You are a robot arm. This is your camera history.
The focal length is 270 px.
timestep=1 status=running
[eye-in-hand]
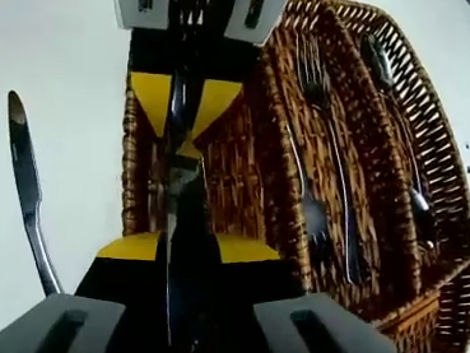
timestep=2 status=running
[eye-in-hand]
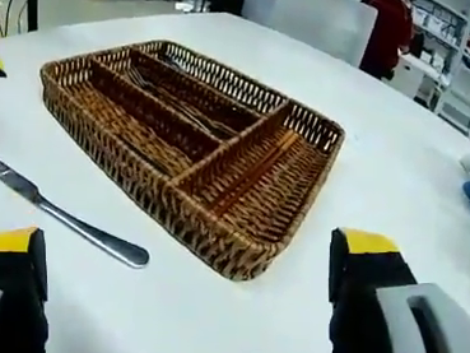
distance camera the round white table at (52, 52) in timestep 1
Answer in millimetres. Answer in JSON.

{"result_mm": 183}

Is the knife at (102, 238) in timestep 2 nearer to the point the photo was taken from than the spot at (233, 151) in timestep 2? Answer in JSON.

{"result": true}

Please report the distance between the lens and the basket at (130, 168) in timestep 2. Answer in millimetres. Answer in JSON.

{"result_mm": 219}

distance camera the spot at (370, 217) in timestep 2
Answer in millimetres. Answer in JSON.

{"result_mm": 323}

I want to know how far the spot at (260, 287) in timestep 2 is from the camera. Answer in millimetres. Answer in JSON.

{"result_mm": 217}

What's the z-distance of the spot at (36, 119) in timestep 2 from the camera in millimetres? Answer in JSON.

{"result_mm": 265}

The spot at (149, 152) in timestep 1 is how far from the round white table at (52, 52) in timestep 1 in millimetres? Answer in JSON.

{"result_mm": 146}

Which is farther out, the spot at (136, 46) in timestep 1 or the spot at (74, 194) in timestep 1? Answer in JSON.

{"result": "spot at (74, 194) in timestep 1"}

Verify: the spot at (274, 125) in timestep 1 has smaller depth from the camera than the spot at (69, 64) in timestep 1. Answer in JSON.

{"result": true}

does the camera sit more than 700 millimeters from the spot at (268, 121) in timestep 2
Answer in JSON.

{"result": false}

